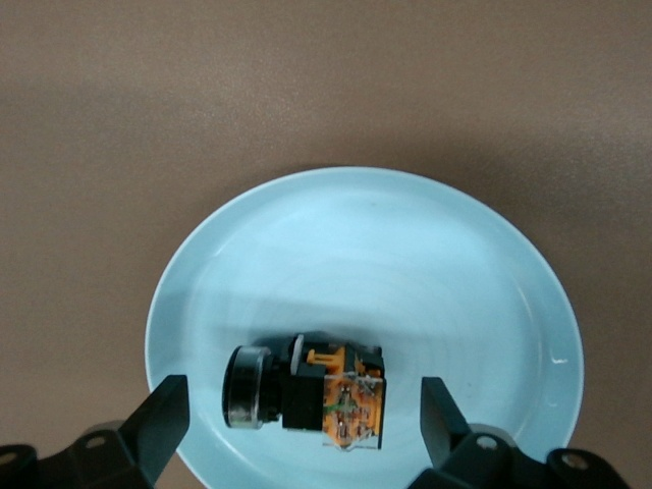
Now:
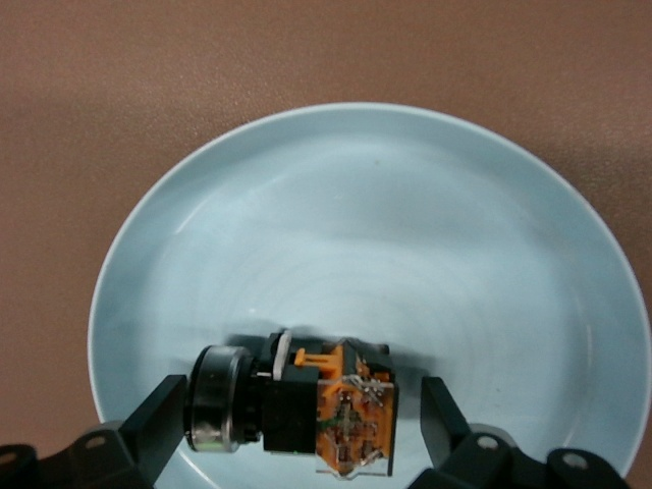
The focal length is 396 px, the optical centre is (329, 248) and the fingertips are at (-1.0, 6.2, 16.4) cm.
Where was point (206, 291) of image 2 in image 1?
[237, 301]
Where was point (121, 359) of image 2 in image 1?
[170, 352]
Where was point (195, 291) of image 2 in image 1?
[228, 300]
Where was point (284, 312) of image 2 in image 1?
[299, 318]
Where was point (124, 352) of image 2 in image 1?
[172, 349]
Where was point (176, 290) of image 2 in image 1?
[213, 300]
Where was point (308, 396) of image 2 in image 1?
[317, 387]
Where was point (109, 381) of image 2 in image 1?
[160, 370]
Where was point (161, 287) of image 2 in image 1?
[201, 297]
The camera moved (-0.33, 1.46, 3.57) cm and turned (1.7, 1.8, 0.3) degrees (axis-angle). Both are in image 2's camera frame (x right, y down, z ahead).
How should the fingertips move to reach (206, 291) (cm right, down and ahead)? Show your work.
Same point in image 1: (237, 301)
Lens distortion: small
Without the rotation = (237, 301) rotated by (-1.7, -1.8, -0.3) degrees = (224, 314)
Disparity in y = 314 - 291 = 23 px
Pixels from centre = 314 - 248 = 66 px
Depth = (focal length * move down - pixels from centre * move ahead) / disparity = (396 * 1.46 - 66 * 3.57) / 23 = (578.16 - 235.62) / 23 = 342.54 / 23 = 14.9 cm
Right of the camera = (x - centre x) * depth / focal length = (206 - 329) * 14.9 / 396 = -4.6 cm
Down from the camera = (y - centre y) * depth / focal length = (291 - 248) * 14.9 / 396 = 1.6 cm
From the fingertips = (right, down, depth) - fingertips = (-4.6, 1.6, 14.9) - (-1.0, 6.2, 16.4) = (-3.6, -4.6, -1.5) cm
Between the fingers? no
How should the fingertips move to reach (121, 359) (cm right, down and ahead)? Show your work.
Same point in image 1: (170, 352)
Lens distortion: small
Without the rotation = (170, 352) rotated by (-1.7, -1.8, -0.3) degrees = (155, 367)
Disparity in x = 155 - 121 = 34 px
Pixels from centre = 155 - 329 = -174 px
Depth = (focal length * move right - pixels from centre * move ahead) / disparity = (396 * (-0.33) - (-174) * 3.57) / 34 = (-130.68 - (-621.18)) / 34 = 490.5 / 34 = 14.4 cm
Right of the camera = (x - centre x) * depth / focal length = (121 - 329) * 14.4 / 396 = -7.6 cm
Down from the camera = (y - centre y) * depth / focal length = (359 - 248) * 14.4 / 396 = 4.0 cm
From the fingertips = (right, down, depth) - fingertips = (-7.6, 4.0, 14.4) - (-1.0, 6.2, 16.4) = (-6.6, -2.2, -2.0) cm
Between the fingers? no
